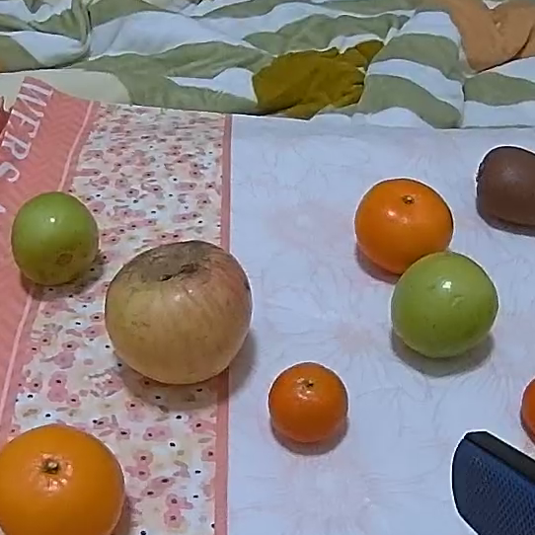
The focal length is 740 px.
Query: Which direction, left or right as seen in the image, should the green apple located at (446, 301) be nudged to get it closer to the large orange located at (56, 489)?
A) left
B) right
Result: A
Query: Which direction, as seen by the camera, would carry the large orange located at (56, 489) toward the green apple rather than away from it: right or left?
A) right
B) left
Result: A
